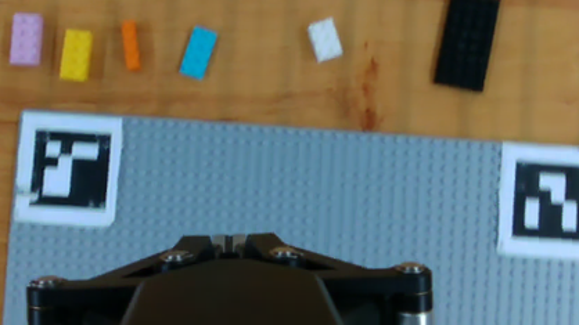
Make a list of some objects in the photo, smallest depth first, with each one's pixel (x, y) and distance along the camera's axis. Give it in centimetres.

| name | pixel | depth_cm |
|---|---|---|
| yellow lego brick | [78, 44] | 41.1 |
| pink lego brick | [27, 33] | 41.1 |
| orange lego brick | [129, 29] | 41.1 |
| white lego brick | [326, 42] | 41.4 |
| black white fiducial marker | [67, 172] | 41.4 |
| blue lego brick | [200, 49] | 41.6 |

